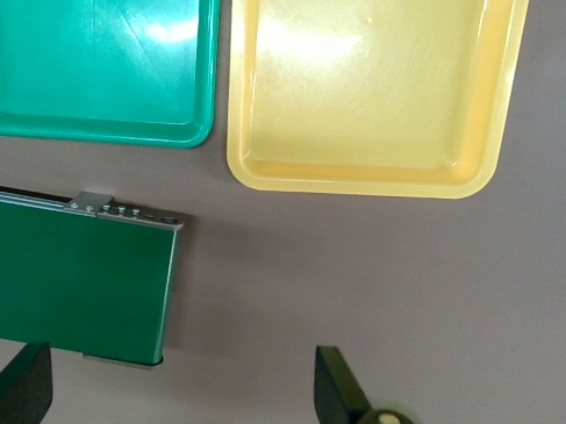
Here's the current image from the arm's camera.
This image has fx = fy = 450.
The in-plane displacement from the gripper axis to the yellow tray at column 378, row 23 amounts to 0.171 metres right and 0.192 metres up.
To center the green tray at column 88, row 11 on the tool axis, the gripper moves 0.114 metres left and 0.208 metres up.
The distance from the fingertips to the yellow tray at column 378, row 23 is 0.390 metres.
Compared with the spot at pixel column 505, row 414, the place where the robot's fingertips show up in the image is higher.
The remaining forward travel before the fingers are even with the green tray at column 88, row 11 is 0.310 metres.
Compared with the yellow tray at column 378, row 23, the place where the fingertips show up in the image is lower.
